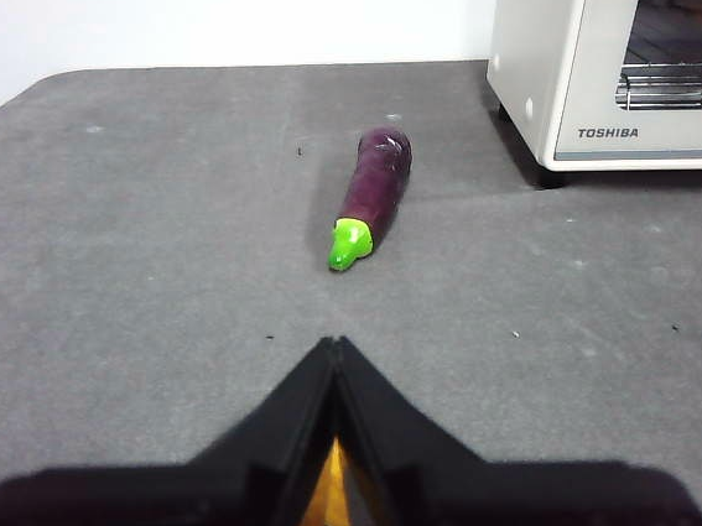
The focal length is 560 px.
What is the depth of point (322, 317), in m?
0.322
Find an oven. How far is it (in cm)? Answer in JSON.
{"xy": [608, 56], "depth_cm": 36.4}
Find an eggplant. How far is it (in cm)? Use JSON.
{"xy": [373, 191], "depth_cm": 38.5}
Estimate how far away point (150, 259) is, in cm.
38.0
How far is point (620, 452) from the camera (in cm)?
24.2
